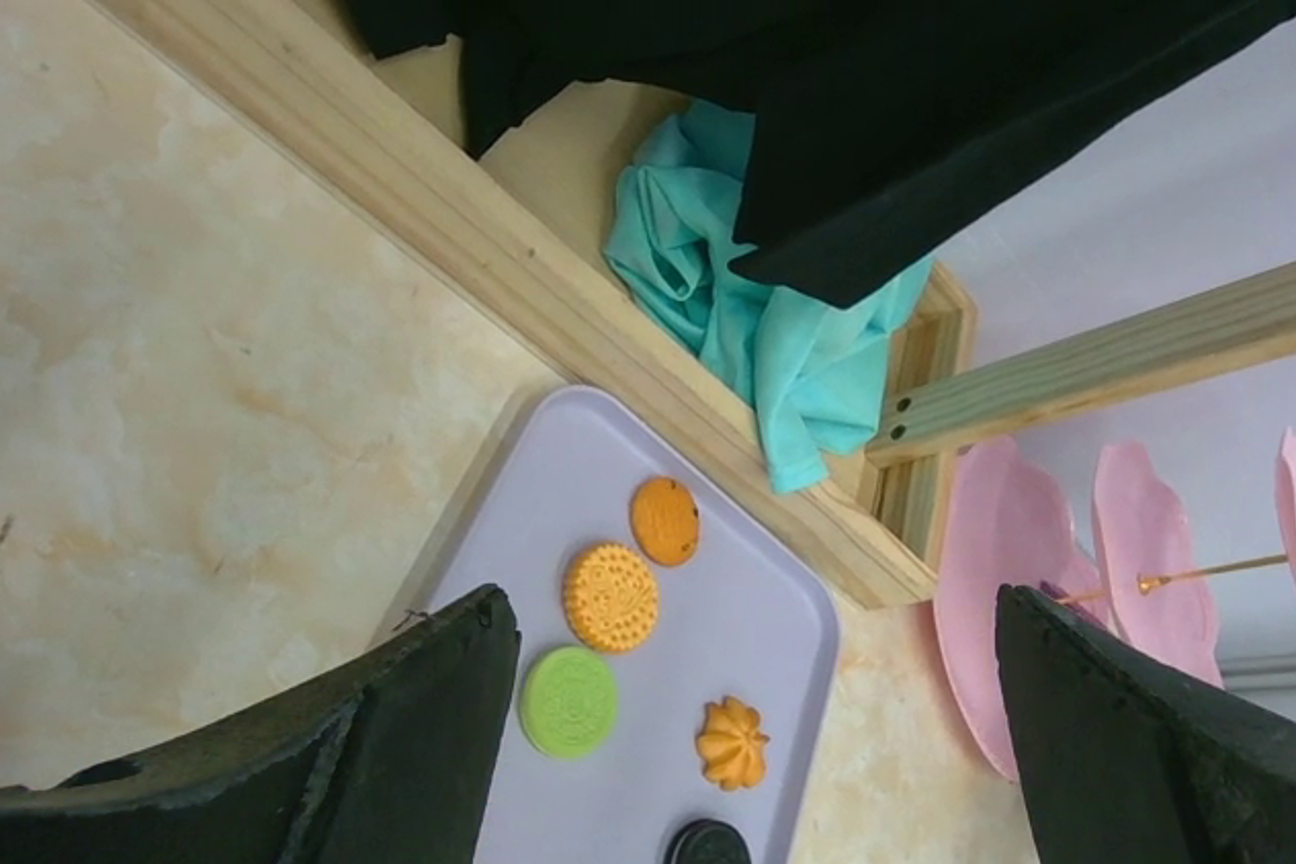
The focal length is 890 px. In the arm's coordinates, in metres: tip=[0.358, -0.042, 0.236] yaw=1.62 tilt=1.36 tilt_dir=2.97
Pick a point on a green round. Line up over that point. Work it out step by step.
Green round: at (568, 711)
Where the gripper would land: (278, 725)
Offset right in the image ≈ 0.108 m
Offset up in the image ≈ 0.016 m
Image right, in the arm's axes = (cos(yaw), sin(yaw)) = (cos(1.62), sin(1.62)) = (-0.049, 0.999)
Image up, in the arm's axes = (-sin(yaw), cos(yaw)) = (-0.999, -0.049)
Move = offset right * image right + offset up * image up = 0.108 * (-0.049, 0.999) + 0.016 * (-0.999, -0.049) = (-0.021, 0.107) m
New position = tip + move = (0.358, -0.042) + (-0.021, 0.107) = (0.337, 0.065) m
Length of the move = sqrt((-0.021)^2 + 0.107^2) = 0.109 m
Lined up to begin with (within 0.02 m)? 0.109 >= 0.02, so no
